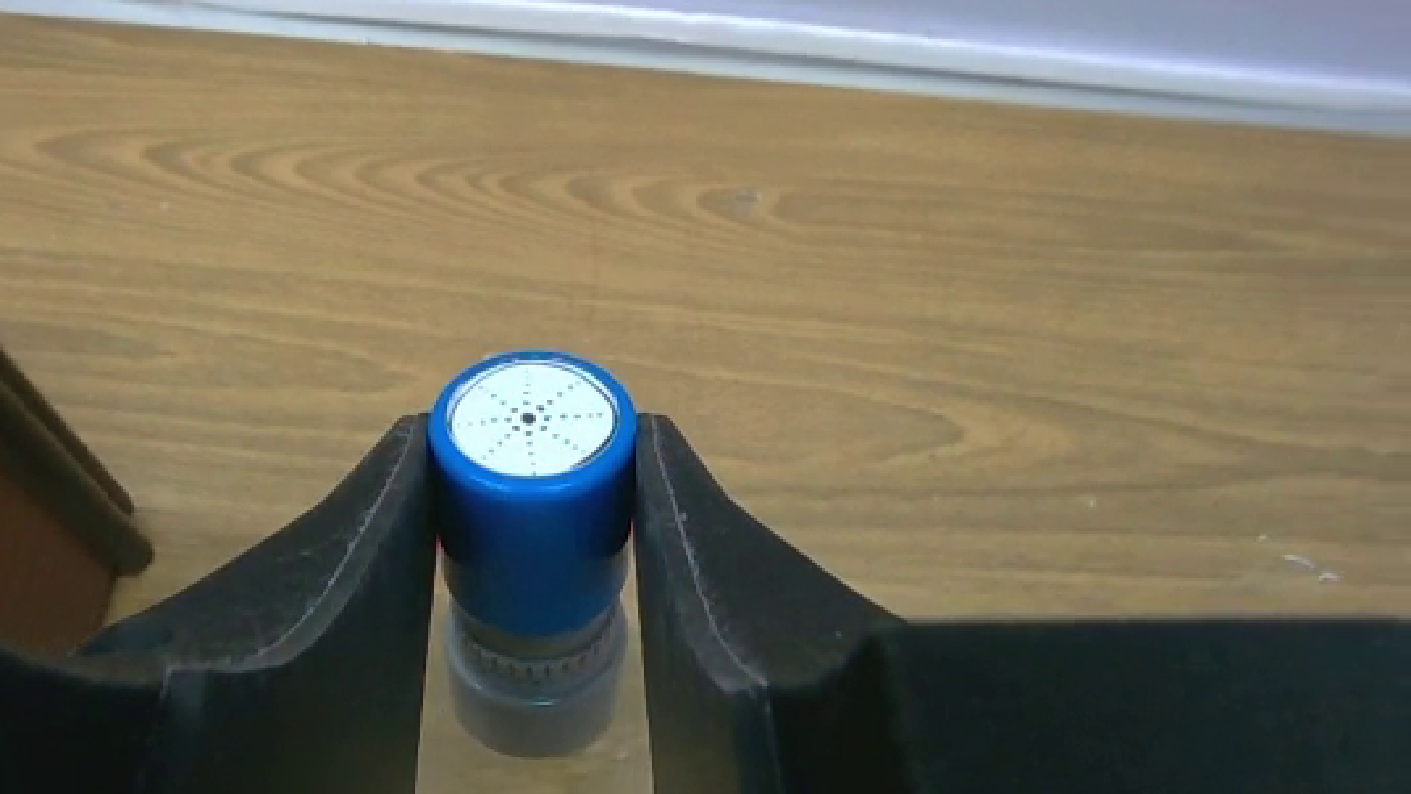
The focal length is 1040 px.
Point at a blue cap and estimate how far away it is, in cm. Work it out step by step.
Position in the image: (532, 429)
Endpoints: (533, 350), (533, 634)
Size in pixels = 634 − 350 = 284 px
Physical size ≈ 3.9 cm
Distance = focal length × physical size / size in pixels = 1040 × 3.9 / 284 = 14.3 cm
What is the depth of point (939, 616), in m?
0.248
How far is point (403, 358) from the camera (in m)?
0.289
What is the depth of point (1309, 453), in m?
0.275
